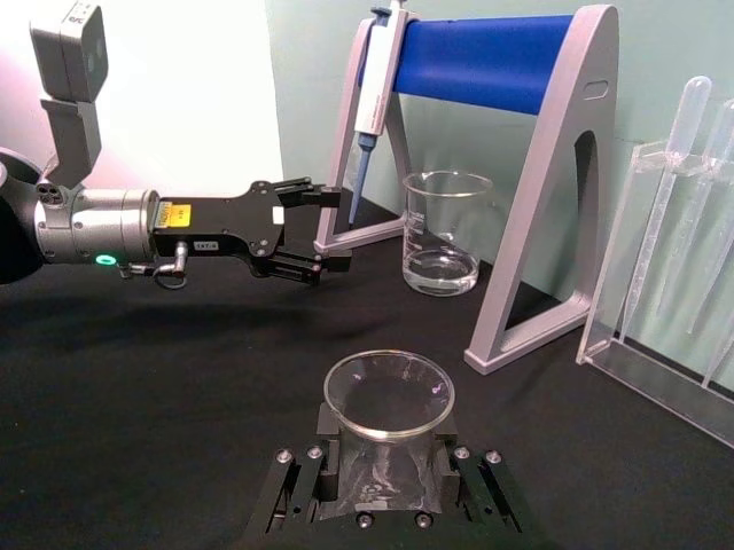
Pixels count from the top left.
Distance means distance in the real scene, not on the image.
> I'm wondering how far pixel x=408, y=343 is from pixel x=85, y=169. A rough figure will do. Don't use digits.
eleven inches
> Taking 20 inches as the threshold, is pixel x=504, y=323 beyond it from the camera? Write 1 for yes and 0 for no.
0
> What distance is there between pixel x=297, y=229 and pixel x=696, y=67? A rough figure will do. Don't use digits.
twenty inches
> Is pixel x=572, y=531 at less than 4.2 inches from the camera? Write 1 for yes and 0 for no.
0
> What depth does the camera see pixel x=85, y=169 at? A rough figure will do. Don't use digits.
eleven inches
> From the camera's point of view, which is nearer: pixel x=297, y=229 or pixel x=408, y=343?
pixel x=408, y=343
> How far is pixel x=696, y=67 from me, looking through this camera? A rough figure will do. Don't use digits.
thirteen inches
